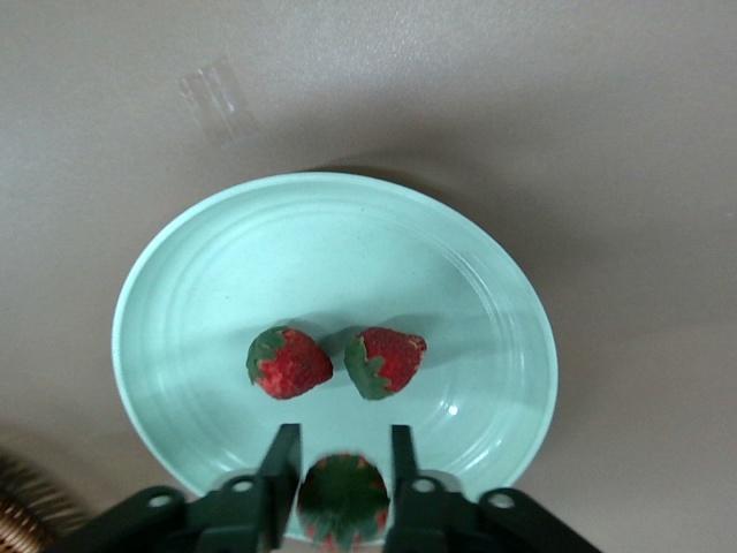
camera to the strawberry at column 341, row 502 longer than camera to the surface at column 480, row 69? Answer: no
